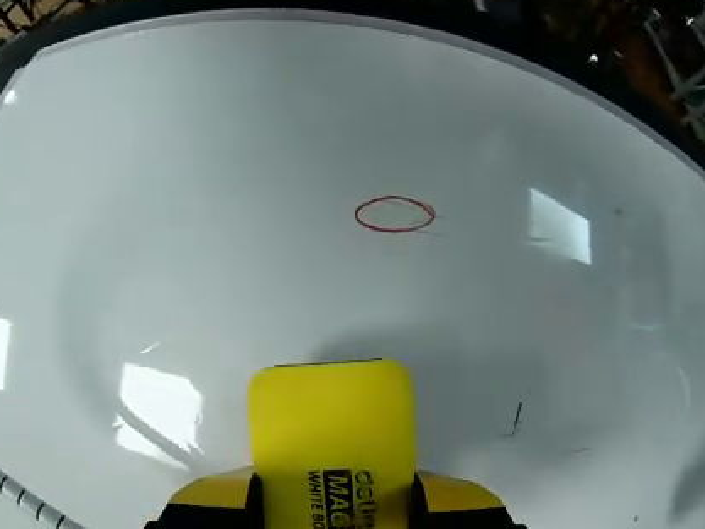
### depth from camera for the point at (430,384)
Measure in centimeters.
roughly 15.1 centimeters

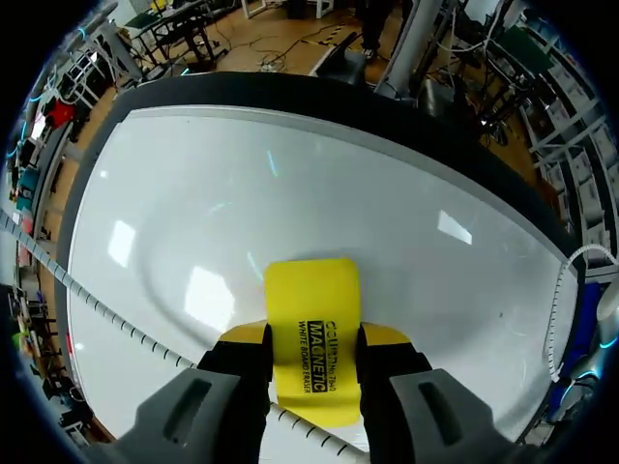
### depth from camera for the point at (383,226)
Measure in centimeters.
roughly 13.3 centimeters

